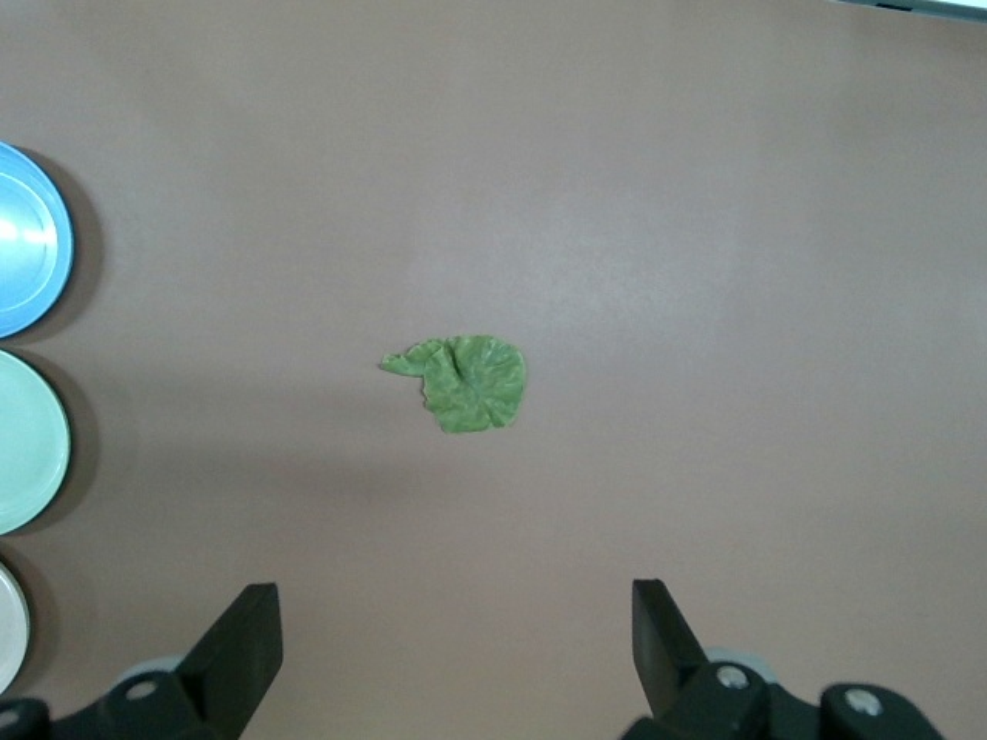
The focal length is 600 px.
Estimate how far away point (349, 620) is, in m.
0.641
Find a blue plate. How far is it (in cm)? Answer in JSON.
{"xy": [28, 238], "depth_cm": 58.5}
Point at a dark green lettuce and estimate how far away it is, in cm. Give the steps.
Pixel: (471, 383)
Endpoints: (451, 338), (460, 432)
Size in pixels = sqrt((460 - 451)^2 + (432 - 338)^2) = 94 px
Physical size ≈ 9.8 cm
Distance = focal length * physical size / size in pixels = 600 * 9.8 / 94 = 62.6 cm
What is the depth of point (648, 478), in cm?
64.0
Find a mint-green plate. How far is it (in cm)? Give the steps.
Pixel: (28, 444)
Endpoints: (36, 370), (36, 517)
Size in pixels = 517 - 370 = 147 px
Physical size ≈ 14.7 cm
Distance = focal length * physical size / size in pixels = 600 * 14.7 / 147 = 60.0 cm
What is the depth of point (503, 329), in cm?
62.1
